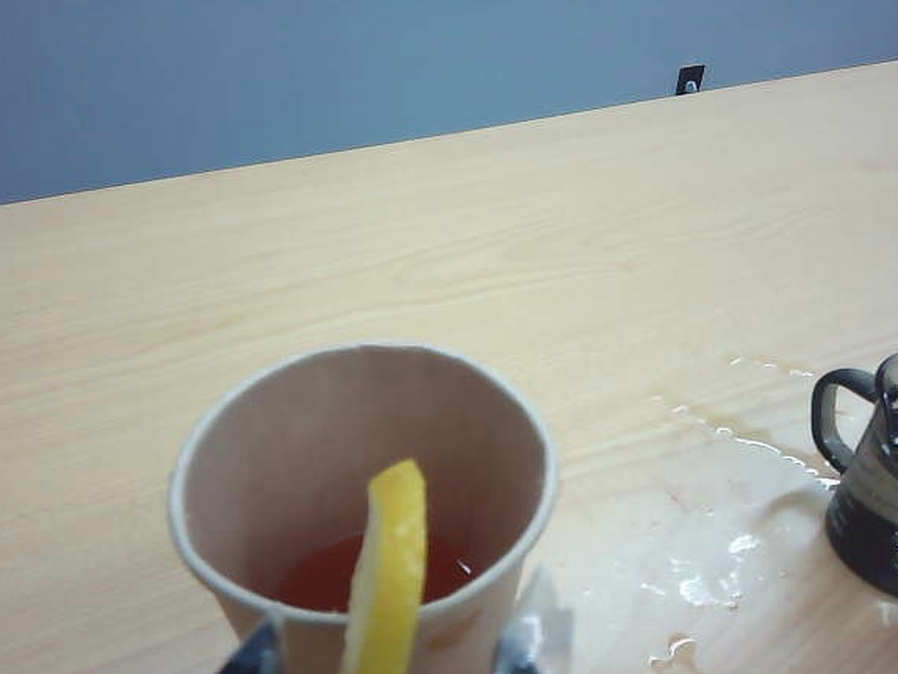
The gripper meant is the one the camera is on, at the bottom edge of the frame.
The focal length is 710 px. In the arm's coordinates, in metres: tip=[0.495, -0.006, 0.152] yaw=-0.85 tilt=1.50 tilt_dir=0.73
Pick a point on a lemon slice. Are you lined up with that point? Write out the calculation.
Lemon slice: pixel (380, 604)
Going straight down, the gripper lands at: (383, 653)
Gap right in the image ≈ 0.002 m
Gap up in the image ≈ -0.001 m
Image right, in the arm's axes = (cos(yaw), sin(yaw)) = (cos(-0.85), sin(-0.85)) = (0.660, -0.751)
Image up, in the arm's axes = (-sin(yaw), cos(yaw)) = (0.751, 0.660)
Move = gap right * image right + gap up * image up = 0.002 * (0.660, -0.751) + (-0.001) * (0.751, 0.660) = (0.001, -0.002) m
Goal = tip + move = (0.495, -0.006) + (0.001, -0.002) = (0.496, -0.008) m
Length of the move = sqrt(0.001^2 + (-0.002)^2) = 0.002 m
Lined up (within 0.02 m)? 0.002 < 0.02, so yes
